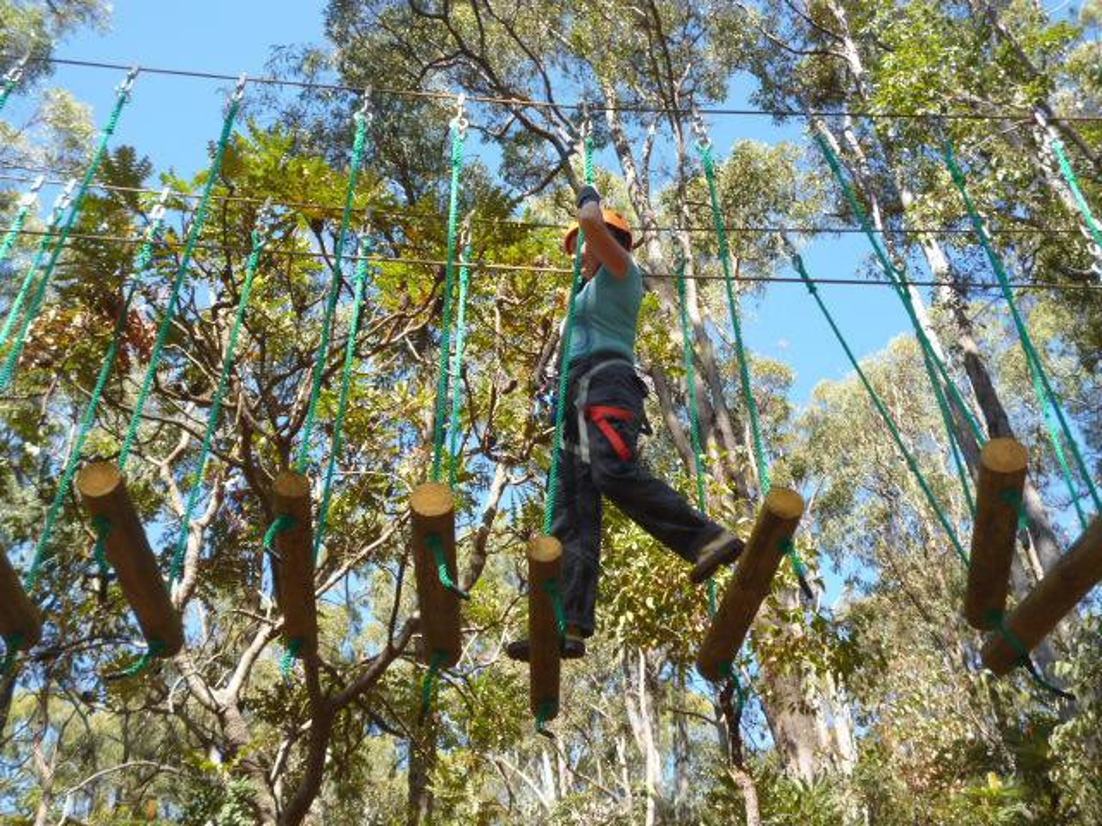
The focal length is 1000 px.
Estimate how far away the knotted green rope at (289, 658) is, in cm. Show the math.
Opposite edges: (297, 640), (282, 678)
Real size: about 10.9 cm
Apparent size = sqrt((297 - 282)^2 + (678 - 640)^2) = 41 px
Distance = focal length * real size / apparent size = 1000 * 10.9 / 41 = 265.9 cm
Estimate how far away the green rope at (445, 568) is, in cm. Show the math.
Opposite edges: (431, 535), (465, 600)
Real size: about 17.4 cm
Apparent size = sqrt((465 - 431)^2 + (600 - 535)^2) = 73 px
Distance = focal length * real size / apparent size = 1000 * 17.4 / 73 = 238.4 cm
